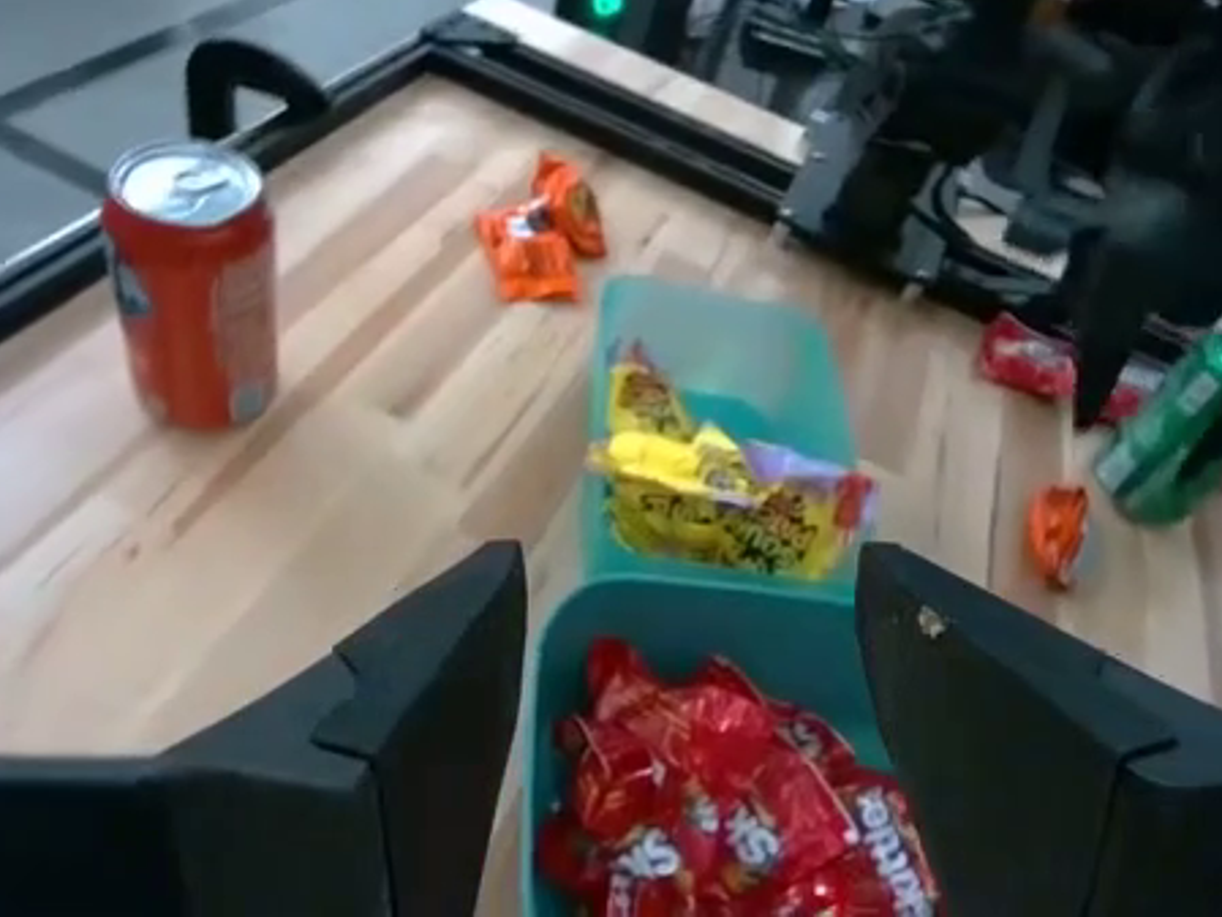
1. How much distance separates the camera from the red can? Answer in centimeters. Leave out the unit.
33.6
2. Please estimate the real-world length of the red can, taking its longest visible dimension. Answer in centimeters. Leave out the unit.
12.7
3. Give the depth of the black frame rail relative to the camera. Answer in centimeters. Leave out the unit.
70.6
